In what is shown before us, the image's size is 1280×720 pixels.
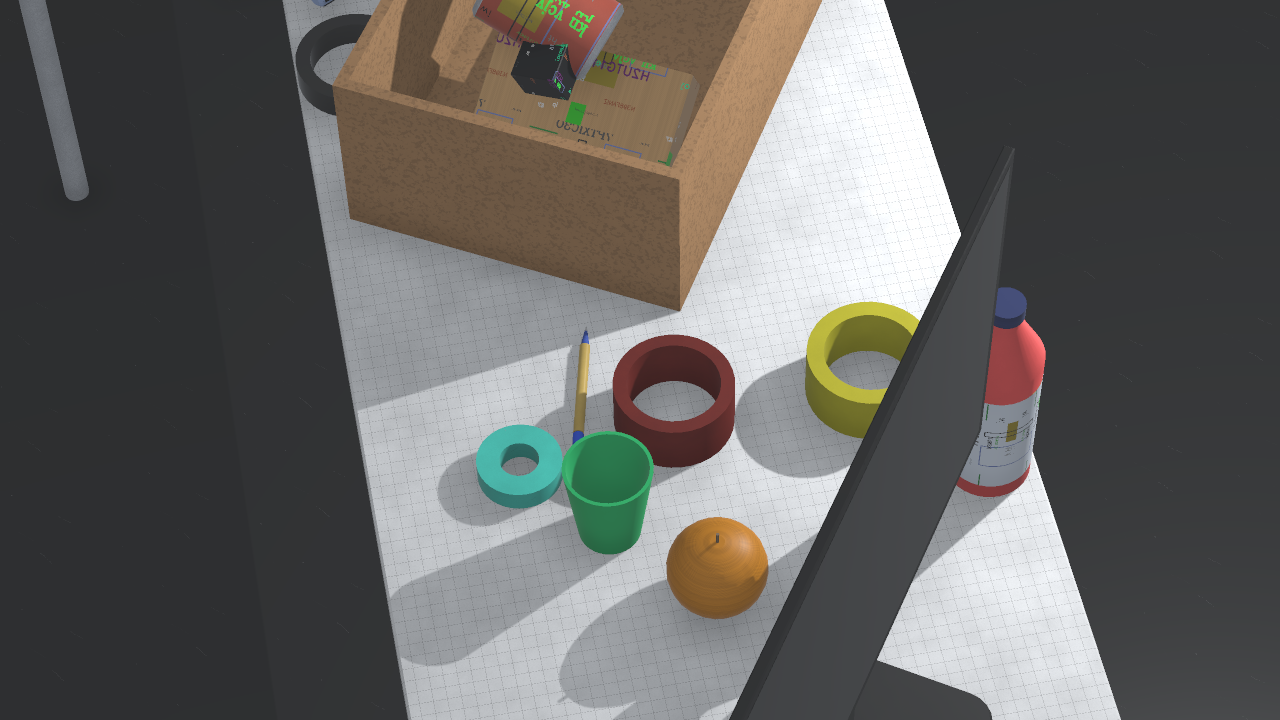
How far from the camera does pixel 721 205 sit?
8.978 feet

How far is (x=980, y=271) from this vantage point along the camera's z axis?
87.76 inches

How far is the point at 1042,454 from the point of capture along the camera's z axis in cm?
354.6

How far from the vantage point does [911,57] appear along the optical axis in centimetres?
390.4

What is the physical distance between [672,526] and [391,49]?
0.481 metres

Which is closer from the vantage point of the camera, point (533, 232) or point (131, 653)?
point (533, 232)

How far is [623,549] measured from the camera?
254.7 centimetres

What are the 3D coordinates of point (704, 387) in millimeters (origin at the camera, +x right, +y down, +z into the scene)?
(53, 23, 2643)

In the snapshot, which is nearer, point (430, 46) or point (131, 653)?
point (430, 46)

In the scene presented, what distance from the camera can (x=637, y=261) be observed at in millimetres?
2662

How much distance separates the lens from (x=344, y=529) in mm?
3499

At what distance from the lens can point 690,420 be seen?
2.568 metres

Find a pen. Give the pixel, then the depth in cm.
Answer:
(581, 388), 263.7 cm

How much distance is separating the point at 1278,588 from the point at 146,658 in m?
1.202

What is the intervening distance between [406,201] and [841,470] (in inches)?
17.21

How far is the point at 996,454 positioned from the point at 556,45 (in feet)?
1.684

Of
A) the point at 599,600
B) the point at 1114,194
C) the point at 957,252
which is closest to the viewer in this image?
the point at 957,252

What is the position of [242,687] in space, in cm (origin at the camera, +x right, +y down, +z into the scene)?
(-41.6, 34.3, 338.0)
